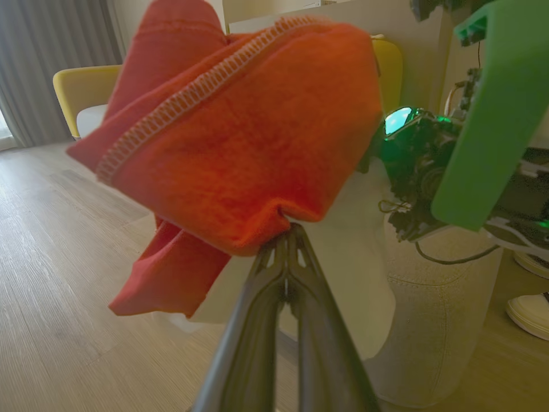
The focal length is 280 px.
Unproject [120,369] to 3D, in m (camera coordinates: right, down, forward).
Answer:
(-0.353, 0.376, 0.663)

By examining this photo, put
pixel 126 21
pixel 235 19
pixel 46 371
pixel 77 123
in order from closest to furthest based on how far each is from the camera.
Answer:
1. pixel 46 371
2. pixel 235 19
3. pixel 77 123
4. pixel 126 21

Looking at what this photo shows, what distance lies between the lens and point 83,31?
2.829 m

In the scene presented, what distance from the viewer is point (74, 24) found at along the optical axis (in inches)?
108.58

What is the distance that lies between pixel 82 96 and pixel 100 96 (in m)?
0.130

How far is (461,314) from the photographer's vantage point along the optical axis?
358mm

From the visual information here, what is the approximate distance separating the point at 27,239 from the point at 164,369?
1.003m

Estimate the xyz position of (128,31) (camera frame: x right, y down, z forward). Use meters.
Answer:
(-1.499, -1.798, 2.864)

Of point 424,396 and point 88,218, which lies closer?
point 424,396

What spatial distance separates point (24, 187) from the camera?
69.91 inches

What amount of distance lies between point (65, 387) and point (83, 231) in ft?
2.491

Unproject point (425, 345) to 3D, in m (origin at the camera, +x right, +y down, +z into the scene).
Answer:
(0.204, 0.190, 0.365)

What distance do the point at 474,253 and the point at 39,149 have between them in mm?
3385

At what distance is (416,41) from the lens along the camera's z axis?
127.0cm

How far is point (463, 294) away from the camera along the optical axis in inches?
14.25

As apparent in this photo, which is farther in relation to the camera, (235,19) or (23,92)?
(23,92)

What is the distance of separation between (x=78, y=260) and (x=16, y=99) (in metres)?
2.571

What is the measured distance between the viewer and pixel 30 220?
1.368 m

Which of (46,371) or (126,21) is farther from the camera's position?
(126,21)

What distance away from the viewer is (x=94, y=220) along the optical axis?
52.17 inches

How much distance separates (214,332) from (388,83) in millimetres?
1278

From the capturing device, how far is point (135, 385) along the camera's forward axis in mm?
626

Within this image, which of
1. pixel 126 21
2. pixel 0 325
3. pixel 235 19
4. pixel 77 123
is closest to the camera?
pixel 0 325
